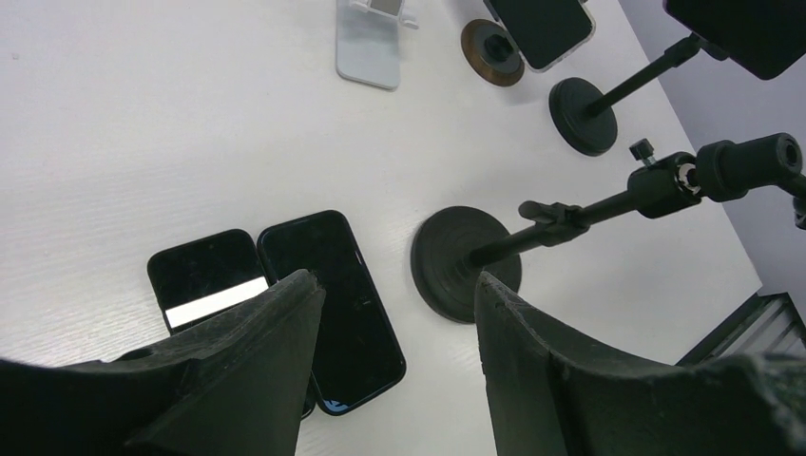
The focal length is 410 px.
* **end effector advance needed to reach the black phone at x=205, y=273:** 3.1 inches
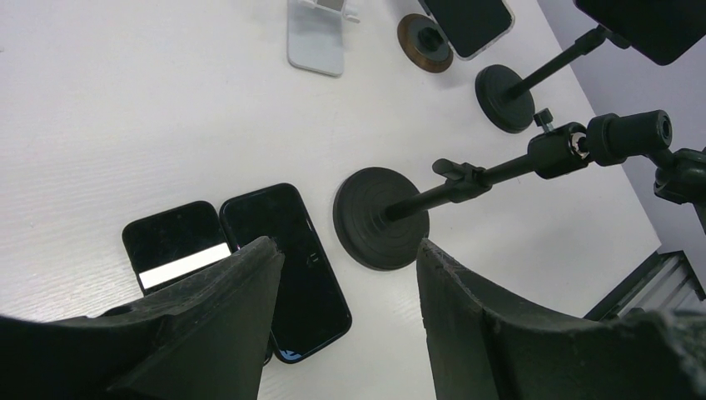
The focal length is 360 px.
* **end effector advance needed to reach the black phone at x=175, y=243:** 2.9 inches
